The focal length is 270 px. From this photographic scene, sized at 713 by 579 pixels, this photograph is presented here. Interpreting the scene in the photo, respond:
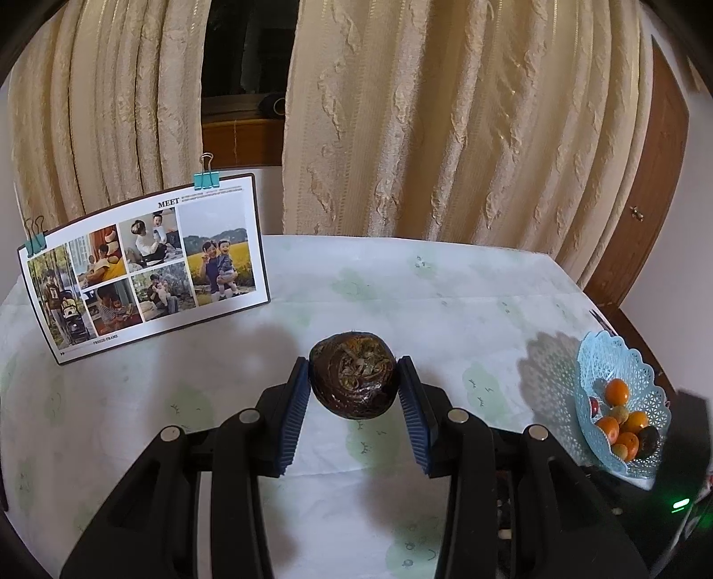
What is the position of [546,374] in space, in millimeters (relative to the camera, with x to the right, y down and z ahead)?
(234, 98, 263)

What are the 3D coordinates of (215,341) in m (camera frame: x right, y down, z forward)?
(-0.139, 0.048, 0.248)

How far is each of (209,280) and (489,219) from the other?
2.057ft

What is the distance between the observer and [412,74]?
35.7 cm

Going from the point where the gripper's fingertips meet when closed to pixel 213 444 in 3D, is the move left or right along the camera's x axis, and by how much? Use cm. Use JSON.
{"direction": "left", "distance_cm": 4.3}

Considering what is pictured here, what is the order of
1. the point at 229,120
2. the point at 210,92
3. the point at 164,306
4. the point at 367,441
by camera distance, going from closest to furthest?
the point at 367,441 → the point at 164,306 → the point at 229,120 → the point at 210,92

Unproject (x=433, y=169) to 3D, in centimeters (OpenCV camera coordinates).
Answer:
(17.2, -27.0, 53.1)

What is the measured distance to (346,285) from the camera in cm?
34.1

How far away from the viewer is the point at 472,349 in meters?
0.285

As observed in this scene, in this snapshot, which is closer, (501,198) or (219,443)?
(219,443)

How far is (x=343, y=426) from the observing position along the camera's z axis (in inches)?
8.05

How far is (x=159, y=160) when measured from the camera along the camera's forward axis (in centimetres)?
38.0

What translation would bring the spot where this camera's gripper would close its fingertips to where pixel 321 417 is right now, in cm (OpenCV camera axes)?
(-2.6, 6.7, 7.7)

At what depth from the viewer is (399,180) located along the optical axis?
62.6cm

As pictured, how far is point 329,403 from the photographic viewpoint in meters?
0.112

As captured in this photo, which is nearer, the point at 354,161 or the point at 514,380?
the point at 514,380

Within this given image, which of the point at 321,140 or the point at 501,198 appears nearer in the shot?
the point at 321,140

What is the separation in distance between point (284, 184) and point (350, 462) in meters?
0.474

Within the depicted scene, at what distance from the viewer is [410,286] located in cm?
35.6

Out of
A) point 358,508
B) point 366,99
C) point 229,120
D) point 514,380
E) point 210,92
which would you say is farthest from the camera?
point 210,92

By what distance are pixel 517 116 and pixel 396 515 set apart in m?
0.705

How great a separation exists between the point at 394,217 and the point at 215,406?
0.611 metres

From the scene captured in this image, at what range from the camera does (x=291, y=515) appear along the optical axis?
141mm

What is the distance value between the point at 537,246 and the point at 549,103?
0.475 meters

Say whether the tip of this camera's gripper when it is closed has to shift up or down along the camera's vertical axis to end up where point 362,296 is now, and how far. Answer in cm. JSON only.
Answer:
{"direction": "up", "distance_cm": 3.2}

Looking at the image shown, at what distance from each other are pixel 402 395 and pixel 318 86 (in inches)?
21.66

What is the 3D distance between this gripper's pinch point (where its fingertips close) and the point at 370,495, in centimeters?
11.8
